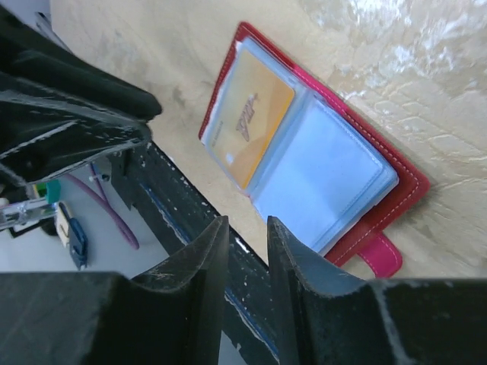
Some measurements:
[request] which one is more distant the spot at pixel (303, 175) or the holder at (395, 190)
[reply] spot at pixel (303, 175)
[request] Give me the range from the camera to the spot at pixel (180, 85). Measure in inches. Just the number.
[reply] 10.8
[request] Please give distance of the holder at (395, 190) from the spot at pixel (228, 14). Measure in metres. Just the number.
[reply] 0.165
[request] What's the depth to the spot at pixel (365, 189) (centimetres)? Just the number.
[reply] 15.1
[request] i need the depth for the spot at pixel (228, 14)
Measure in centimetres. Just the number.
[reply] 21.1
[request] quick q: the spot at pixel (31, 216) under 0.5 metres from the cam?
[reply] No
